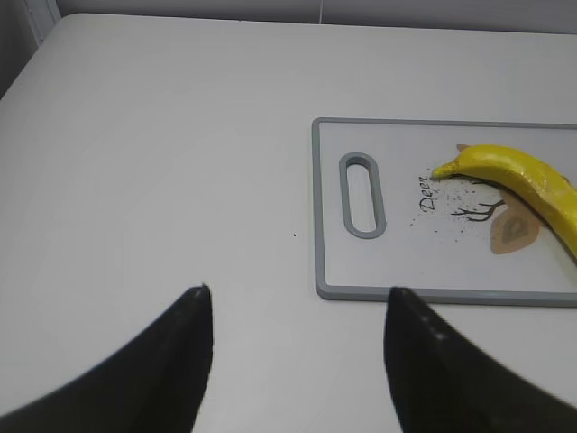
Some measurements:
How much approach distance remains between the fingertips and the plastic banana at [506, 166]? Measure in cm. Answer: 31.7 centimetres.
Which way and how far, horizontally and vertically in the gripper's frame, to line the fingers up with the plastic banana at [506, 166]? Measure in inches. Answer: Right 8.0 inches, then down 1.8 inches.
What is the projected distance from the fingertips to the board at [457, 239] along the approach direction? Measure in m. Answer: 0.271 metres.
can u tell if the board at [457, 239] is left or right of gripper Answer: Right.
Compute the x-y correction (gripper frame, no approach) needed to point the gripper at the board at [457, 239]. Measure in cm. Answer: Right 14.9 centimetres, then down 10.2 centimetres.
